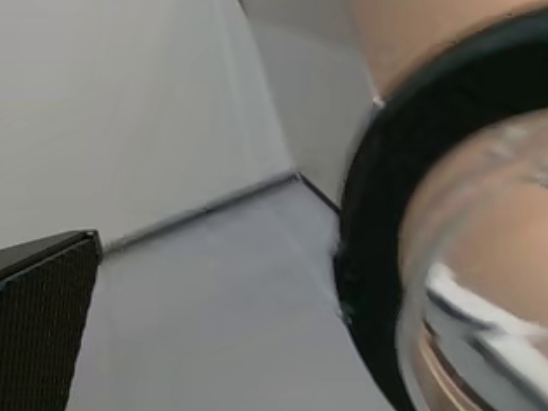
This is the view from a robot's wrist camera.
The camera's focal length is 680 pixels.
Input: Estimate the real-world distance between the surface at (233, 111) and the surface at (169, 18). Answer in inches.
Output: 11.4 in
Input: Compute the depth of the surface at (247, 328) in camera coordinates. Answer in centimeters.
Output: 130.3 cm
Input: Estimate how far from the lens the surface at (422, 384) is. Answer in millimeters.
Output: 468 mm
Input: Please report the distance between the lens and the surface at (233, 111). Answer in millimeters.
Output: 1805 mm
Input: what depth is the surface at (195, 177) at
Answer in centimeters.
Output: 183.6 cm
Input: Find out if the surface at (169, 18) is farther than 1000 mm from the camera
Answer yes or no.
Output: Yes
